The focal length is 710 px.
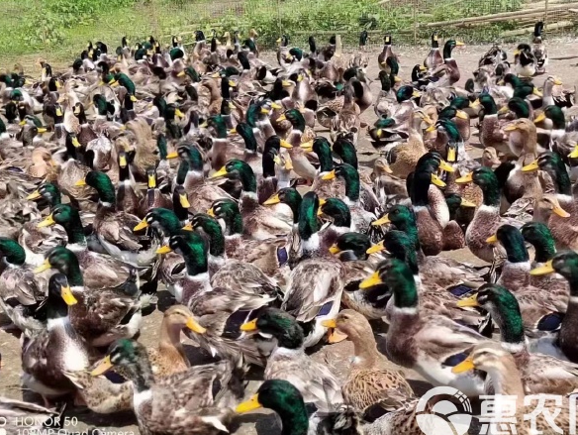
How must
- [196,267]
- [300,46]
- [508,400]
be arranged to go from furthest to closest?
[300,46] → [196,267] → [508,400]

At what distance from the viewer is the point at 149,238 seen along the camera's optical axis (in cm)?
752

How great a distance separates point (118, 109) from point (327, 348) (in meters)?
8.87

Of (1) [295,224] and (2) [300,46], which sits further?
(2) [300,46]

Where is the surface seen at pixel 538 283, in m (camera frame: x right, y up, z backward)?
(2.04, -0.54, -5.77)

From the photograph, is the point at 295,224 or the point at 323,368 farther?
the point at 295,224

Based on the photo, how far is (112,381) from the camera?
16.6 ft

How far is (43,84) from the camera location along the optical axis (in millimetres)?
16439

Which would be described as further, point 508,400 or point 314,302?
point 314,302

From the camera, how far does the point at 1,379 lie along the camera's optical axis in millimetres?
6003

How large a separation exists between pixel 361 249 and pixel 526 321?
1.68 meters

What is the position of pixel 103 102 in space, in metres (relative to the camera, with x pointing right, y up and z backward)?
(-3.38, 2.09, -12.96)

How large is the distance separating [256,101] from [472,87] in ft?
13.3

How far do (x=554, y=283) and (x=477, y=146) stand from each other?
5.91 m

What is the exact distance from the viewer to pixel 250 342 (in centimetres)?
540

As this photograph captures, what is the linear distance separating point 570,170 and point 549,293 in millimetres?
3386

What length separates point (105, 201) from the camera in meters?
7.95

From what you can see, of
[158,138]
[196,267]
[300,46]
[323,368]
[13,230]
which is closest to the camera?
[323,368]

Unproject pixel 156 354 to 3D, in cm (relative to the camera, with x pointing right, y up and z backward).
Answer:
(-98, -101, -527)

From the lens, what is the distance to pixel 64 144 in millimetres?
11514

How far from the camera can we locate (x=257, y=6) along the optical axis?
2458 centimetres

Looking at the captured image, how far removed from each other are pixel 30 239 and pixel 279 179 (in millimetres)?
3149

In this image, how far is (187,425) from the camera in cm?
457
